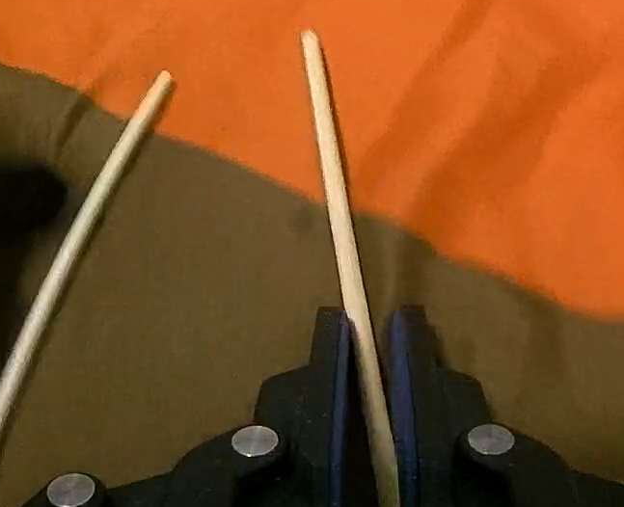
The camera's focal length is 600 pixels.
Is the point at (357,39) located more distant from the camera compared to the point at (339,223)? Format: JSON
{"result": true}
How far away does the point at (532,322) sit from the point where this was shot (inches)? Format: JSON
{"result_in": 5.1}
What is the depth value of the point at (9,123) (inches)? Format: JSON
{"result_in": 7.4}
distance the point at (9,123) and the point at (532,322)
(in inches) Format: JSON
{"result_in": 7.1}
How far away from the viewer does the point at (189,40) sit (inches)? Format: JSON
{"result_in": 7.3}
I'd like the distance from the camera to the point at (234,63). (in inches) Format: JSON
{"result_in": 7.0}
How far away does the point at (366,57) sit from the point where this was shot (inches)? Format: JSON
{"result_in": 6.6}
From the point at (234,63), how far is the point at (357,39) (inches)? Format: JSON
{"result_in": 1.5}
